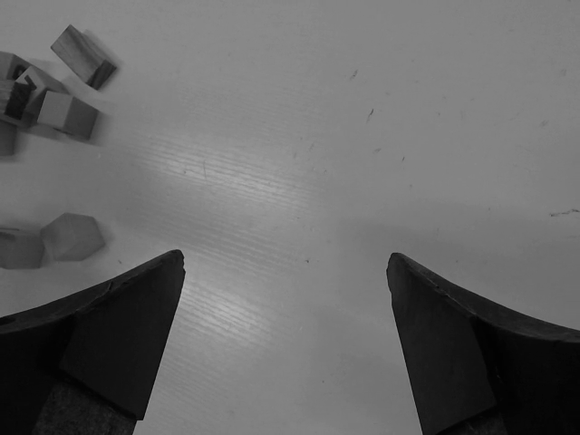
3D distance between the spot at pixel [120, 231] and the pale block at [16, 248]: 0.084 m
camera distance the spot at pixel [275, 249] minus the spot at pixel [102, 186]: -0.041 m
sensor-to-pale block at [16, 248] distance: 0.296 m
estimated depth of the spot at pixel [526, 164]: 0.245 m
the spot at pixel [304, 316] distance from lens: 0.264 m
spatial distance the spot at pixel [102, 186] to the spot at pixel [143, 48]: 0.132 m
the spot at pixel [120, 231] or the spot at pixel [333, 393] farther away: the spot at pixel [120, 231]
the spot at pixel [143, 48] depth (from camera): 0.326 m
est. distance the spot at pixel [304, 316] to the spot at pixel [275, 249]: 0.054 m
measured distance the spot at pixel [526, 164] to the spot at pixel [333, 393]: 0.210 m
